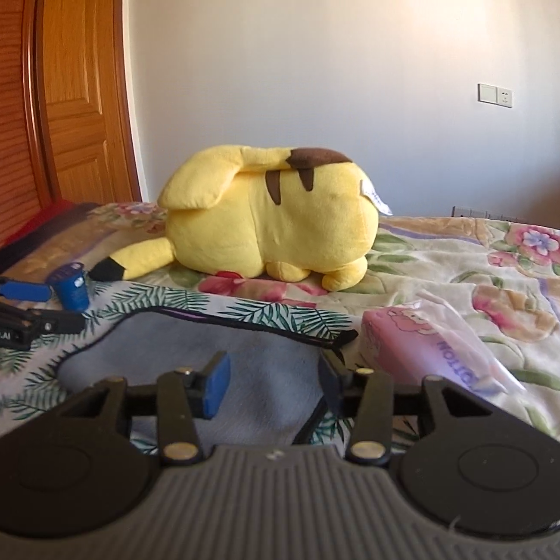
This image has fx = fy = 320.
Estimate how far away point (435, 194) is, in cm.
130.8
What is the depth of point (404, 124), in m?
1.204
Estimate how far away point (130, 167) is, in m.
1.683
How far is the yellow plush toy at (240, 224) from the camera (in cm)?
55.0
